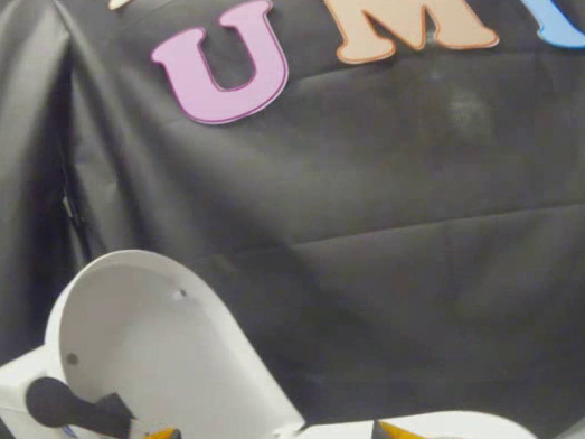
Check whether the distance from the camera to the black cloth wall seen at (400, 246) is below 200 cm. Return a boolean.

True

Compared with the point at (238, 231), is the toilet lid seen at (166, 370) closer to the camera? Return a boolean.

True

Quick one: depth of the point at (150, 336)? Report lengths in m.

0.417 m.

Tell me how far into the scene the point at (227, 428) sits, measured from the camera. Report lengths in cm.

43.5 cm.

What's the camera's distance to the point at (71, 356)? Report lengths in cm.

28.9 cm.

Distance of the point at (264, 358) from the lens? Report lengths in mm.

804 mm.

